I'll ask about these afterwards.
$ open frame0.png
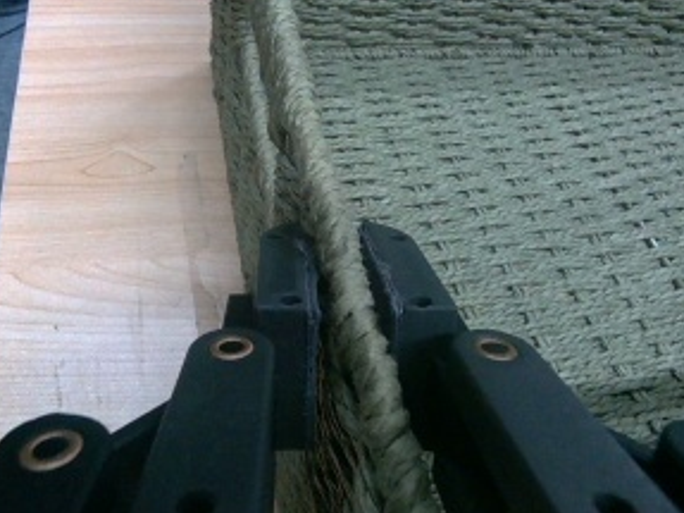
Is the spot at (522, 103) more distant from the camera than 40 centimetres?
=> nope
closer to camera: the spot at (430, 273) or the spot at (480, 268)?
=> the spot at (430, 273)
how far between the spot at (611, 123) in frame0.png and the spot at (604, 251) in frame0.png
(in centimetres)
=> ~8.9 centimetres
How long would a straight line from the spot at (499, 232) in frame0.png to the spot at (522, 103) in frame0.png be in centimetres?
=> ~8.9 centimetres
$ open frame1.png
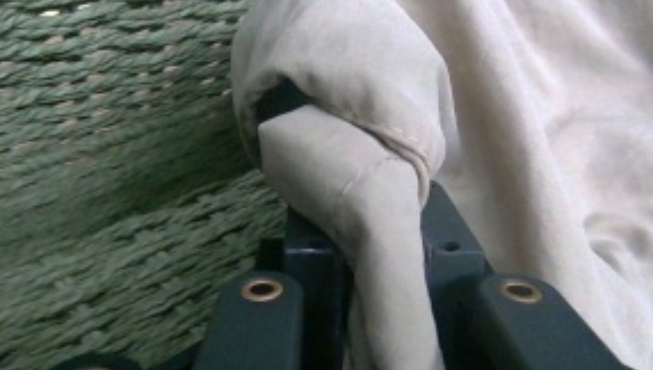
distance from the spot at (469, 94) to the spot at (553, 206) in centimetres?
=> ~3.6 centimetres
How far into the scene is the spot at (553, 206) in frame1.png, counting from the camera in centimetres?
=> ~11.0 centimetres
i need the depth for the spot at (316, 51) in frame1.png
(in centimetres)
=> ~9.1 centimetres
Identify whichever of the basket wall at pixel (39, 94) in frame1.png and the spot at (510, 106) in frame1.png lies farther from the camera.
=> the basket wall at pixel (39, 94) in frame1.png
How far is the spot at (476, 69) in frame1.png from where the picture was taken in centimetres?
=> ~12.8 centimetres
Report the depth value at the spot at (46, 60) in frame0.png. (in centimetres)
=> ~25.2 centimetres
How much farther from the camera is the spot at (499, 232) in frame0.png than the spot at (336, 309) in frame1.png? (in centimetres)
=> 15.3 centimetres
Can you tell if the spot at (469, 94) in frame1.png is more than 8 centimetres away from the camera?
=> yep
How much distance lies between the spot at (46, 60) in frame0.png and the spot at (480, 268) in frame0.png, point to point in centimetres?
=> ~23.8 centimetres
